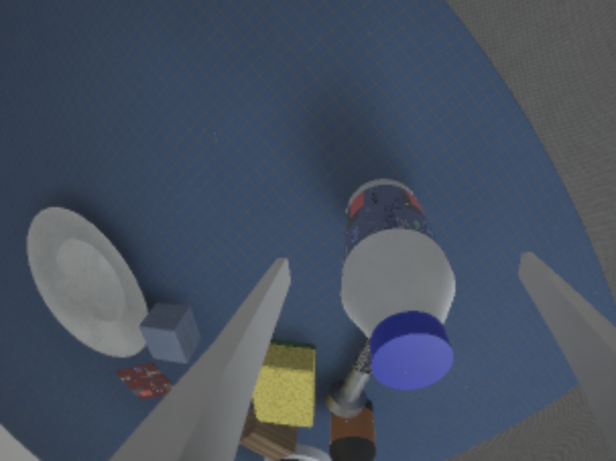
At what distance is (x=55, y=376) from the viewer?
434mm

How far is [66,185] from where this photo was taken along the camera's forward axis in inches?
11.09

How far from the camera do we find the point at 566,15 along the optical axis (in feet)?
2.528

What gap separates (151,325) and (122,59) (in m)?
0.224

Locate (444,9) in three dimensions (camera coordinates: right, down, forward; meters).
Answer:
(0.086, -0.151, 0.183)

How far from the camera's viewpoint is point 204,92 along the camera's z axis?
231mm

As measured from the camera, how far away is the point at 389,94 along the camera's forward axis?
214 millimetres

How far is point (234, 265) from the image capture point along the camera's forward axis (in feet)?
0.935

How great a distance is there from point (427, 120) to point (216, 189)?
166mm

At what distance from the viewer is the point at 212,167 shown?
25.3 cm

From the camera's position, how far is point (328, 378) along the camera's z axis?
328 mm

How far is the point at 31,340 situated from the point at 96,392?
5.29 inches

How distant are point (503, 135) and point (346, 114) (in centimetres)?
11.6

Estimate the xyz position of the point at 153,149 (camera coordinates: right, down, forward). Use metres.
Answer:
(-0.127, -0.062, 0.254)
